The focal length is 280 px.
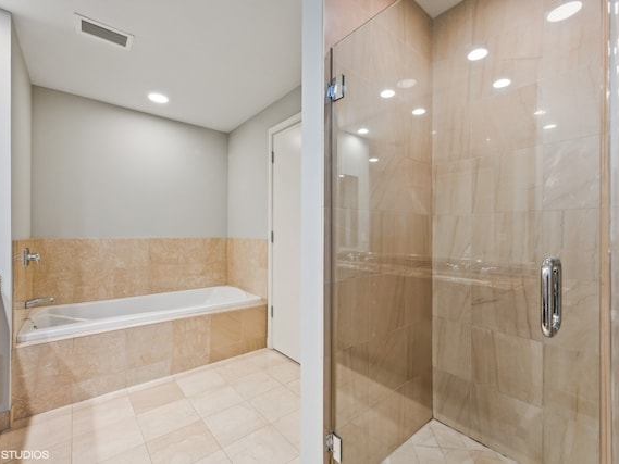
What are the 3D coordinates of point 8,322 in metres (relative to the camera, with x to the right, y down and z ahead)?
(-1.74, 0.52, 1.63)

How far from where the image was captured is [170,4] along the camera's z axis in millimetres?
1581

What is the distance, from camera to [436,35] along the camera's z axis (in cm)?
173

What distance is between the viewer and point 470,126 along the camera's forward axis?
5.18 ft

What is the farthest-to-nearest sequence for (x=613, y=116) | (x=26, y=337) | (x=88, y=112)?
(x=88, y=112) → (x=26, y=337) → (x=613, y=116)

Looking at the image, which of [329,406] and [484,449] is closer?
[329,406]

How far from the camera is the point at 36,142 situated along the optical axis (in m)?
2.47

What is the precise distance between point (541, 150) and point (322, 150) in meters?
1.03

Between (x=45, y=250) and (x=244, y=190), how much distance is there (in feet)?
6.21

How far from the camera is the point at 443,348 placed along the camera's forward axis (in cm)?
173

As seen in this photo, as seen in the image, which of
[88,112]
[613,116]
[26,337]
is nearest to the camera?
[613,116]

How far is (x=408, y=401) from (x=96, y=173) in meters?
3.26

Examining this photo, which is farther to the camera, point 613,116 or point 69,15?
point 69,15

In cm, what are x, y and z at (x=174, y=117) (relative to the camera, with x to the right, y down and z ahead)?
(-150, -127, 313)

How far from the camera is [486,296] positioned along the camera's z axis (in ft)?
5.08

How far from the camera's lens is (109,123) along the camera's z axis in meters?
2.81

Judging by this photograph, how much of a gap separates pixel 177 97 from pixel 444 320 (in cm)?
290

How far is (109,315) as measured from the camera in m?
2.75

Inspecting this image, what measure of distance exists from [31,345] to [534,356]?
113 inches

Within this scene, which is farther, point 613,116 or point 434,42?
point 434,42

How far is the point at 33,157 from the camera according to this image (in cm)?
245

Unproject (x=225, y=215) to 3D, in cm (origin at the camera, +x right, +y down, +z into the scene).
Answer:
(-106, -21, 359)

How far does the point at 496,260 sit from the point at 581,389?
0.62 metres
